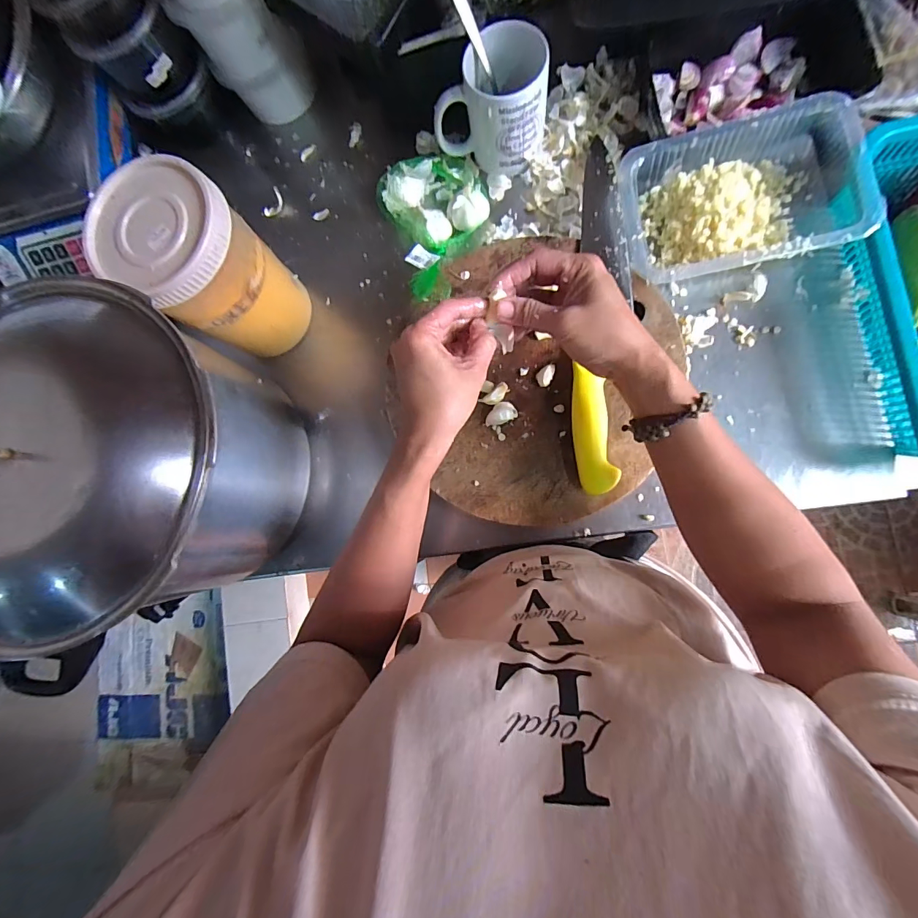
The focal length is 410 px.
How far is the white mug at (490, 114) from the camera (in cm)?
42.8
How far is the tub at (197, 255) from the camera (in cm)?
41.8
